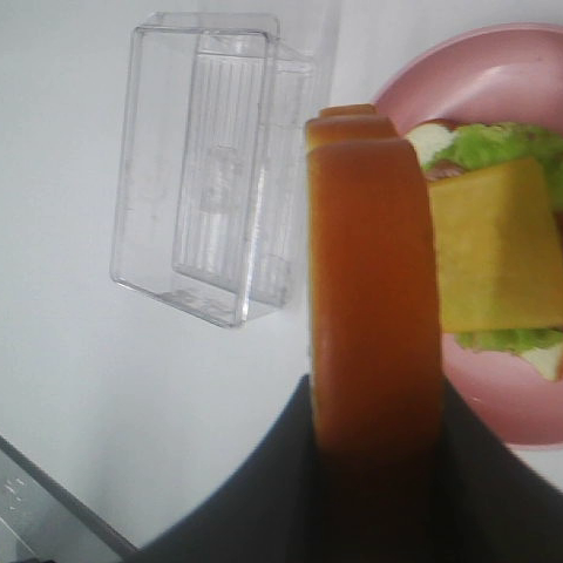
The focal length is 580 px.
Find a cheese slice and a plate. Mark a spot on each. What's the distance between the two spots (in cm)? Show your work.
Cheese slice: pixel (499, 255), depth ≈ 28.0 cm
Plate: pixel (562, 79), depth ≈ 29.2 cm
Offset in the image plane ≈ 9.3 cm
Depth offset = 29.2 - 28.0 = 1.2 cm
Straight-line distance = √(offset in the image plane² + depth offset²) = √(9.3² + 1.2²) = 9.4 cm
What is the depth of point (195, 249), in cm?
45.6
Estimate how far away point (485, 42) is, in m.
0.296
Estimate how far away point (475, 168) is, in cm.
29.9
